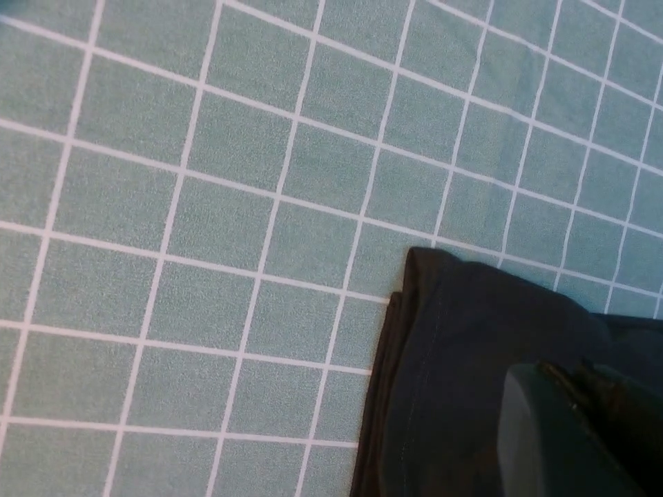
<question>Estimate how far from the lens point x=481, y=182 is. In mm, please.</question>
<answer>359 millimetres.</answer>
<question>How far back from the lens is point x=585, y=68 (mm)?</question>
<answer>387 millimetres.</answer>
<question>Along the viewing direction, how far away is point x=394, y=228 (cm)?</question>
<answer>33.7 centimetres.</answer>
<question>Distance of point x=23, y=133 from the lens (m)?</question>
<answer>0.257 metres.</answer>
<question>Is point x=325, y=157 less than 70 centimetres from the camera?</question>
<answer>Yes.</answer>
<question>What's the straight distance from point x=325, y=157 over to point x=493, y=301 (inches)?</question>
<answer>5.1 inches.</answer>
